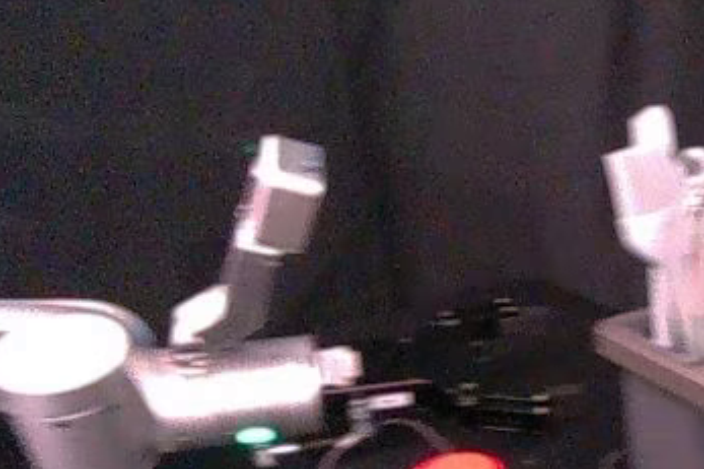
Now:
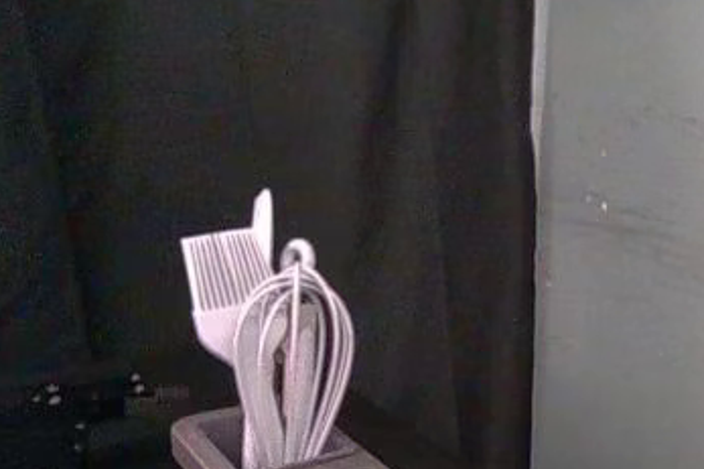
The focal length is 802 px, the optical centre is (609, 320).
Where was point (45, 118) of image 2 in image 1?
[347, 90]
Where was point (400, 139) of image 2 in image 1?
[641, 70]
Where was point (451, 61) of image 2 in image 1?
out of view
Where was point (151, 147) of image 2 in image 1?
[429, 105]
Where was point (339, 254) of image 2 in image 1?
[592, 189]
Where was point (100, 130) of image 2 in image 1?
[388, 95]
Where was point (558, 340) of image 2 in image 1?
out of view
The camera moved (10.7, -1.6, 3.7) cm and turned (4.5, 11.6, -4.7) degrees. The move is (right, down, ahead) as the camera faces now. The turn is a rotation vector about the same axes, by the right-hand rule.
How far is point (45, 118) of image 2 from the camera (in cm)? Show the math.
Match in image 1: (347, 90)
Lens distortion: too large to triangulate
Depth ≈ 72.5 cm
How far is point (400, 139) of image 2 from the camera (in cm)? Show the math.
Match in image 1: (641, 70)
Lens distortion: small
Without the rotation = (641, 70) rotated by (-4.5, -11.6, 4.7) degrees = (496, 132)
Shift in x = 496 − 400 = 96 px
Pixels from centre = 496 − 609 = -113 px
Depth = (focal length × move right − pixels from centre × move ahead) / shift = (802 × 10.7 − (-113) × 3.7) / 96 = (8581.4 − (-418.1)) / 96 = 8999.5 / 96 = 93.7 cm
